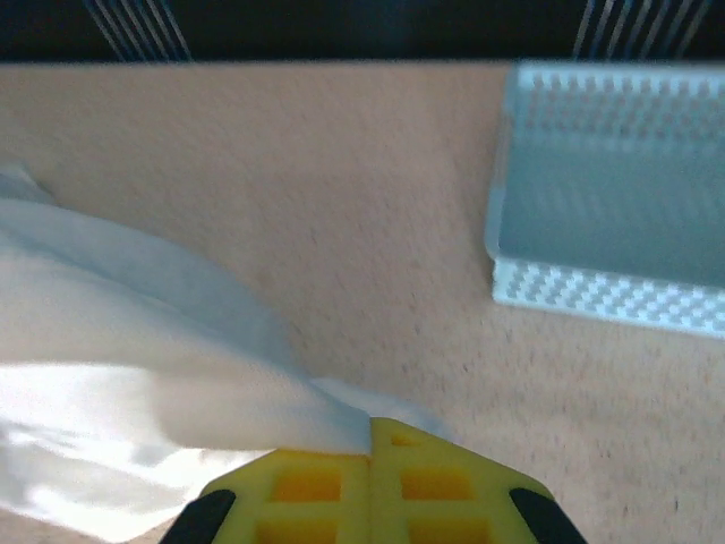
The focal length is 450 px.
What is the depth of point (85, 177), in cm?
51.3
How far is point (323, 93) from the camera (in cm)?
53.2
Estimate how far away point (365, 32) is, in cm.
53.9
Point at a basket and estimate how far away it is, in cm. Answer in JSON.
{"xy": [605, 223], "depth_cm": 39.6}
